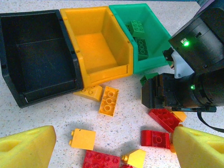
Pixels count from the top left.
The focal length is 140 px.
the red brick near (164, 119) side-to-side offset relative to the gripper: right: 11 cm
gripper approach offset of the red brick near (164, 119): 17 cm
